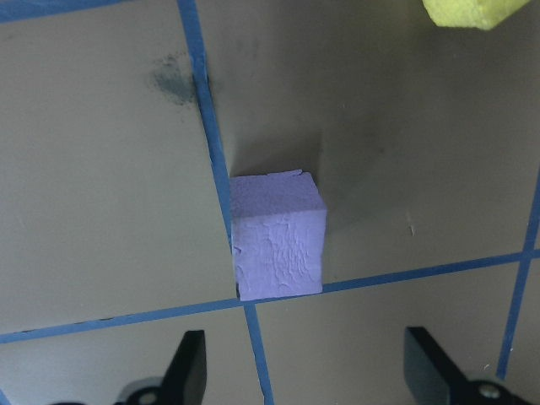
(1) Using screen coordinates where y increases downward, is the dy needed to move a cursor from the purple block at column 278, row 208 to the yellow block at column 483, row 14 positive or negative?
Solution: negative
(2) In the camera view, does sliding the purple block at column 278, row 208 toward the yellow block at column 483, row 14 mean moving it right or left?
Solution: right
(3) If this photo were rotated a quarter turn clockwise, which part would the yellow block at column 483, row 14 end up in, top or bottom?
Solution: bottom
